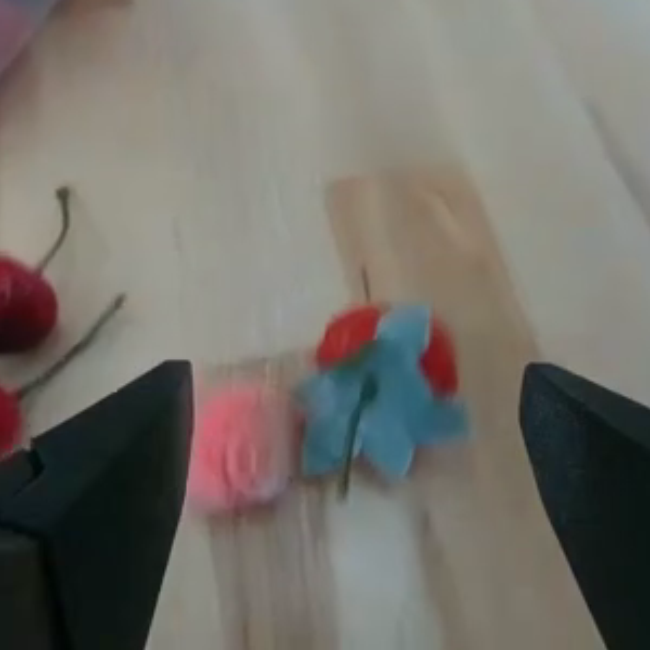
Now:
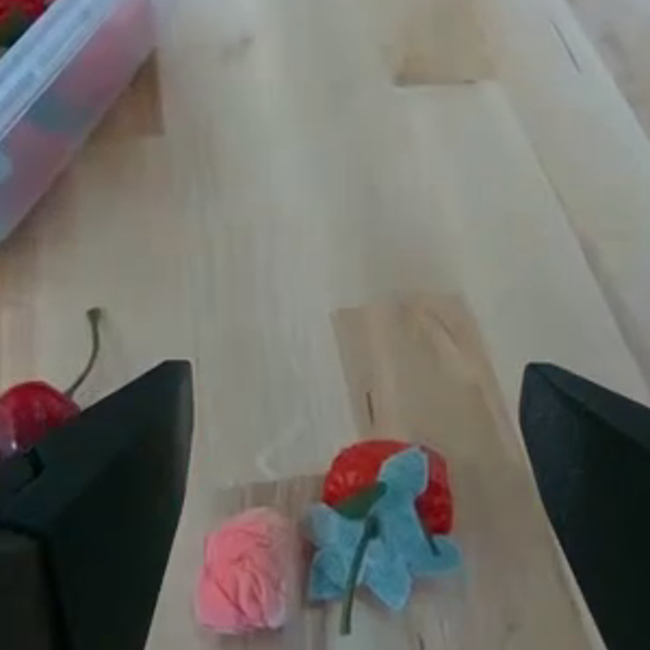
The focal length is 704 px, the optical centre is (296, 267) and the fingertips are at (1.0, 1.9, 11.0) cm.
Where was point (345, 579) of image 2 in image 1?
[341, 447]
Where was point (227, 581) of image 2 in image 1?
[214, 452]
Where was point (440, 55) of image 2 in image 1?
out of view
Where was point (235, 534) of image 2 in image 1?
[222, 404]
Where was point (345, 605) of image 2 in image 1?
[342, 474]
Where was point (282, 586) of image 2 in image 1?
[274, 456]
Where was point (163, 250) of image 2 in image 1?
[137, 125]
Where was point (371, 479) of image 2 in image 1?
[367, 338]
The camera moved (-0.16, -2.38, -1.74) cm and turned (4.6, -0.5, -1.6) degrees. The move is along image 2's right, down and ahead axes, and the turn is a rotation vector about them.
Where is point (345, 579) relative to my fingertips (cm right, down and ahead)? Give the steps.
In image 1: (341, 447)
Lens distortion: small
Corrected for the turn = (341, 447) rotated by (-4.6, 0.5, 1.6) degrees = (342, 510)
Parallax in y = 510 - 579 = -69 px
Pixels from centre = 510 - 267 = 243 px
Depth = (focal length * move down - pixels from centre * move ahead) / parallax = (704 * (-2.38) - 243 * (-1.74)) / (-69) = (-1675.52 - (-422.82)) / (-69) = -1252.7 / (-69) = 18.2 cm
Right of the camera = (x - centre x) * depth / focal length = (345 - 296) * 18.2 / 704 = 1.3 cm
Down from the camera = (y - centre y) * depth / focal length = (579 - 267) * 18.2 / 704 = 8.1 cm
From the fingertips = (right, down, depth) - fingertips = (1.3, 8.1, 18.2) - (1.0, 1.9, 11.0) = (0.3, 6.2, 7.2) cm
If I closed now, would that point be between the fingertips? no
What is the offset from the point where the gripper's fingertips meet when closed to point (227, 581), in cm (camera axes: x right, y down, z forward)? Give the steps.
In image 1: (214, 452)
Lens distortion: small
Corrected for the turn = (214, 452) rotated by (-4.6, 0.5, 1.6) degrees = (212, 511)
Parallax in y = 511 - 581 = -70 px
Pixels from centre = 511 - 267 = 244 px
Depth = (focal length * move down - pixels from centre * move ahead) / parallax = (704 * (-2.38) - 244 * (-1.74)) / (-70) = (-1675.52 - (-424.56)) / (-70) = -1250.96 / (-70) = 17.9 cm
Right of the camera = (x - centre x) * depth / focal length = (227 - 296) * 17.9 / 704 = -1.8 cm
Down from the camera = (y - centre y) * depth / focal length = (581 - 267) * 17.9 / 704 = 8.0 cm
From the fingertips = (right, down, depth) - fingertips = (-1.8, 8.0, 17.9) - (1.0, 1.9, 11.0) = (-2.8, 6.1, 6.9) cm
If I closed now, would that point be between the fingertips? no
